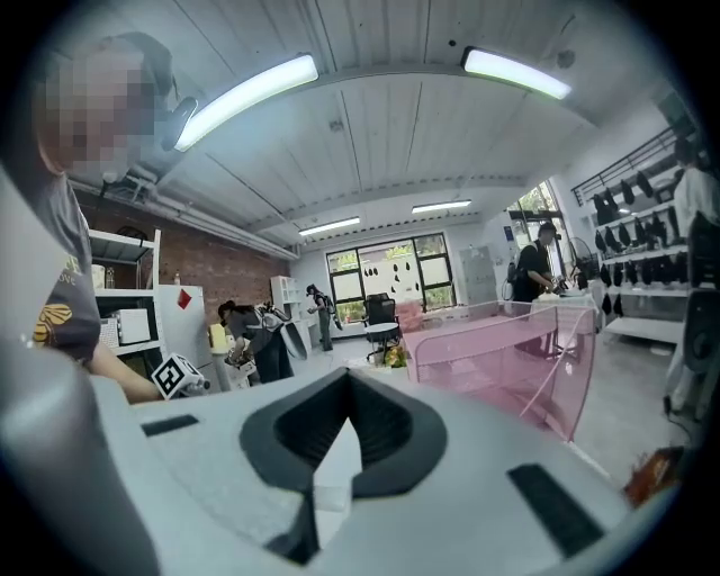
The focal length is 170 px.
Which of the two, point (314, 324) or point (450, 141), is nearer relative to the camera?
point (450, 141)

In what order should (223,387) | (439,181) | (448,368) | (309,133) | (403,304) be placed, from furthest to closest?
1. (403,304)
2. (439,181)
3. (223,387)
4. (309,133)
5. (448,368)

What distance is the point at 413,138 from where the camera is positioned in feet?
5.36

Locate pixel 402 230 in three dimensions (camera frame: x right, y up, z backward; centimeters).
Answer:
(135.0, 157.2, -436.5)

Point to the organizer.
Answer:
[495, 350]

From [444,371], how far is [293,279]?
14.923ft

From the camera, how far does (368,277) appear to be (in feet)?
14.90

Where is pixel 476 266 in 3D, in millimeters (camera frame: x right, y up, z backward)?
(3189, 568, -3789)

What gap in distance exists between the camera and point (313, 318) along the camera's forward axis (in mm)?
4675

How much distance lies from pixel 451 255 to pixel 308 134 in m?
4.29

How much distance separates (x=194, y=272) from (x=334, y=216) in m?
2.80

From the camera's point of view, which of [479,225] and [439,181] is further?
[479,225]

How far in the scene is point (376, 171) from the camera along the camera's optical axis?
7.354ft

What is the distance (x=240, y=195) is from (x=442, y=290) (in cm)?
493.5

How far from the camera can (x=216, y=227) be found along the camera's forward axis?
2111 mm

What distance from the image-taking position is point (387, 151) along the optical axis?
183.8cm

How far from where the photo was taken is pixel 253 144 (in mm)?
1356

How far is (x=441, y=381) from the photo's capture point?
0.23m
